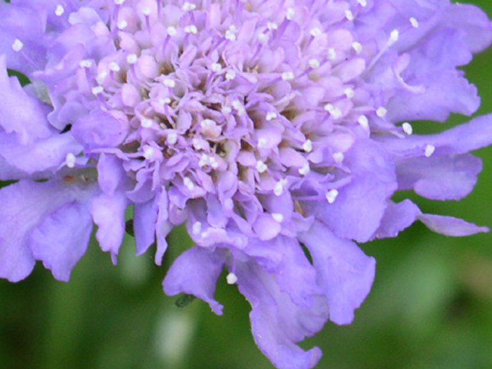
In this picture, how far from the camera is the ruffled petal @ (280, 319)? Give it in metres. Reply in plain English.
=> Estimated at 0.113 m.
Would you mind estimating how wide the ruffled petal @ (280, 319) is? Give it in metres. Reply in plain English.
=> About 0.007 m across.
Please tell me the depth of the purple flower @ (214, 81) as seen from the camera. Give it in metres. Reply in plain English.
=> It's 0.116 m away.
